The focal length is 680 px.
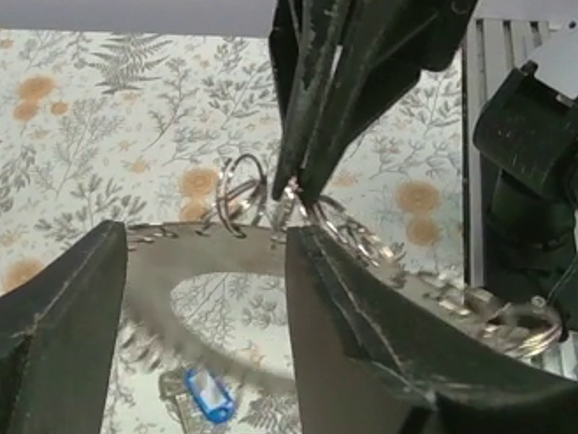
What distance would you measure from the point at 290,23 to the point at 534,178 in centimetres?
32.2

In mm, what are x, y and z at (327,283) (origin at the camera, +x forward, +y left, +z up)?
(108, -6, -10)

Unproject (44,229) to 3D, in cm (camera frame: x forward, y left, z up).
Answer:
(62.3, 22.9, -1.2)

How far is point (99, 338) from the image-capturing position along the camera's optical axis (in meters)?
0.11

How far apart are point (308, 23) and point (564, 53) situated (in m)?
0.36

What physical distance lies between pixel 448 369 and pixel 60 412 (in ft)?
0.16

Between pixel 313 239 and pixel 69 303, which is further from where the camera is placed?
pixel 313 239

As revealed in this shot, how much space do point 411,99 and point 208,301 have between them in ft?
1.03

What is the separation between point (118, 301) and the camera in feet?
0.43

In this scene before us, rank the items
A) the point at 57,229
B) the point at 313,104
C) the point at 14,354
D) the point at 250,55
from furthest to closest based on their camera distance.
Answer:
the point at 250,55
the point at 57,229
the point at 313,104
the point at 14,354

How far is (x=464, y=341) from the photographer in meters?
0.09

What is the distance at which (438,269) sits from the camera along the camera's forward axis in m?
0.58

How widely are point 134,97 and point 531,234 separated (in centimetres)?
43.3

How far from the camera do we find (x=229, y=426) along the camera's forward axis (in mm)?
495

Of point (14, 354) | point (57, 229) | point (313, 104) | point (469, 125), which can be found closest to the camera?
point (14, 354)

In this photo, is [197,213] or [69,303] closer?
[69,303]

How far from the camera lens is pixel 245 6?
2.744 ft

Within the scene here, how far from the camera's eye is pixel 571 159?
1.591 ft

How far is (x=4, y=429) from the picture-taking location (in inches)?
2.58

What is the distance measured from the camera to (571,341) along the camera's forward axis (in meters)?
0.53

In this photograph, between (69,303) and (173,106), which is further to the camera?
(173,106)

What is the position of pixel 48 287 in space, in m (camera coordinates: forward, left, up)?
(0.100, 0.036, -0.010)

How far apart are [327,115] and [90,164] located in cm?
54.7
